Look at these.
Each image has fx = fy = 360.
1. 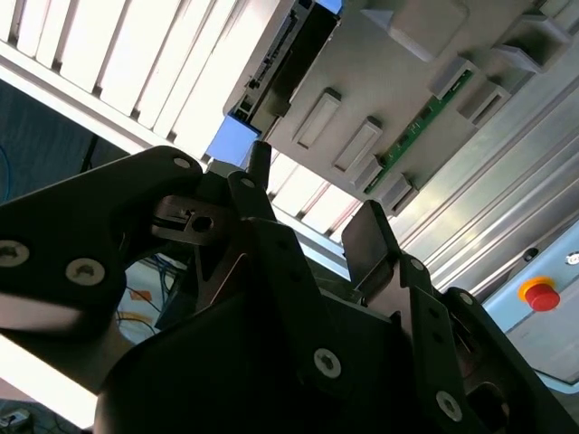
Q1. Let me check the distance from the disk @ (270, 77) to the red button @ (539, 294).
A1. 36.0 cm

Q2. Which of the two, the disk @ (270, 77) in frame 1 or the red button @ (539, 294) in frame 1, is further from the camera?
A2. the red button

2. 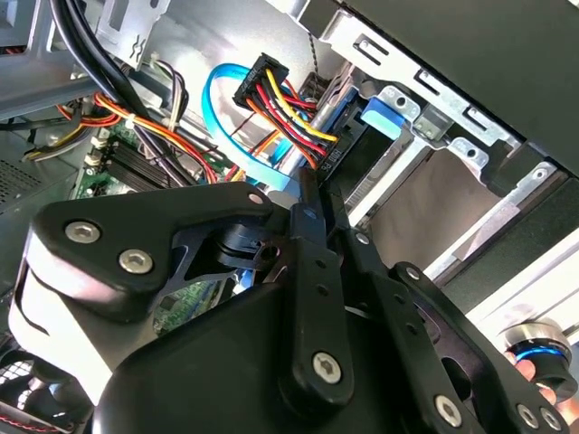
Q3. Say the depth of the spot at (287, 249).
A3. 10.1 cm

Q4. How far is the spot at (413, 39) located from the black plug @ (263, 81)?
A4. 6.1 cm

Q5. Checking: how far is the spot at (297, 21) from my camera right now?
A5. 12.1 cm

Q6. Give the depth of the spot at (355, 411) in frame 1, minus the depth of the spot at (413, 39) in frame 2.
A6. -4.9 cm

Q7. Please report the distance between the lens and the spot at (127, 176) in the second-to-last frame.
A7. 9.0 cm

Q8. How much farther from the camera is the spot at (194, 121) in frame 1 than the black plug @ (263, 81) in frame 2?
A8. 20.3 cm

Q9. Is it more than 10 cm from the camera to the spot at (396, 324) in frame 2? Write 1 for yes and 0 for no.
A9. 0

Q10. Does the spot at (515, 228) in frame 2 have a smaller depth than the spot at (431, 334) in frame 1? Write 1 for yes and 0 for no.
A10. 0

